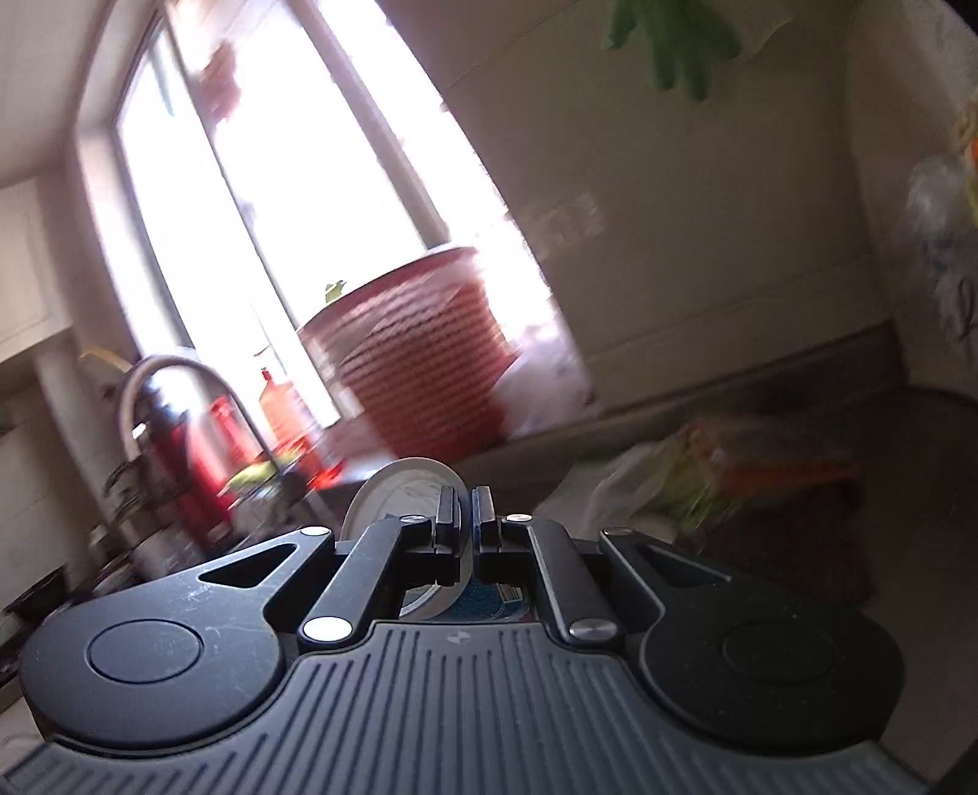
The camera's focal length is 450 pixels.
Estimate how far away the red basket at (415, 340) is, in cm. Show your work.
True size ~ 21.6 cm
Edges: (380, 277), (458, 459)
Size in the image = sqrt((458 - 380)**2 + (459 - 277)**2) = 198 px
Depth = focal length * true size / size in the image = 450 * 21.6 / 198 = 49.1 cm
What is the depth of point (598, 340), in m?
0.421
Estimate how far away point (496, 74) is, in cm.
34.3
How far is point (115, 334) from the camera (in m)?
1.067
